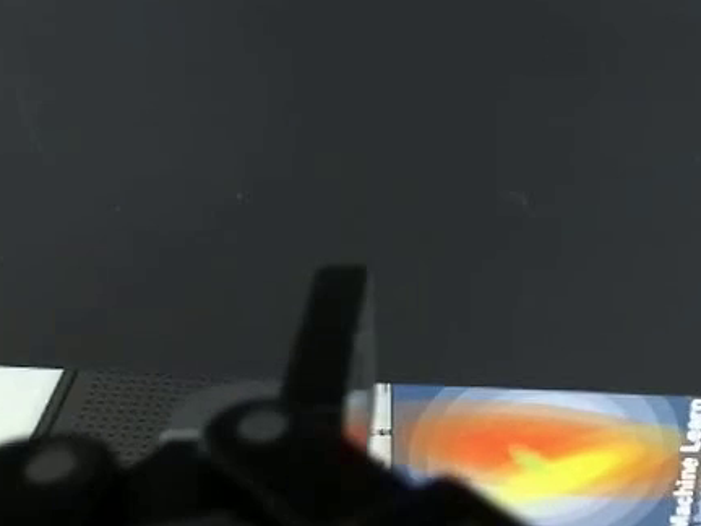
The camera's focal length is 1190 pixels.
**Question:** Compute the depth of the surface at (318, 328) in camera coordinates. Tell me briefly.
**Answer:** The surface at (318, 328) is at a depth of 5.5 in.

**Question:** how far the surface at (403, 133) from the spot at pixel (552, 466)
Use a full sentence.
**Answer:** Measured in 3D, the distance from the surface at (403, 133) to the spot at pixel (552, 466) is 17.3 in.

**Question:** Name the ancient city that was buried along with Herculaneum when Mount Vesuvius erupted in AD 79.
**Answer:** Pompeii was buried along with Herculaneum in that eruption.

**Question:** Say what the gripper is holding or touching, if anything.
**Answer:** The gripper doesn't clearly appear to be holding anything, though its blurry dark parts make contact hard to judge.

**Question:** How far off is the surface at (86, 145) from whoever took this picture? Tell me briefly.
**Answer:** The surface at (86, 145) sits 16.2 in from the camera.

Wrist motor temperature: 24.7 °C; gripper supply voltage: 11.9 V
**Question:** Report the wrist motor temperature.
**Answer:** 24.7 °C

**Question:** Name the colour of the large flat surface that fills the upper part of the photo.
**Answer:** Dark grey

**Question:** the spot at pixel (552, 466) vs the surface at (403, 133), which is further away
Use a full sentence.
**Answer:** When the spot at pixel (552, 466) and the surface at (403, 133) are compared by camera distance, the farther is the spot at pixel (552, 466).

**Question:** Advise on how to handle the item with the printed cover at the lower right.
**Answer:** Grip it gently by its edges and keep it flat so the cover doesn't get bent or scratched.

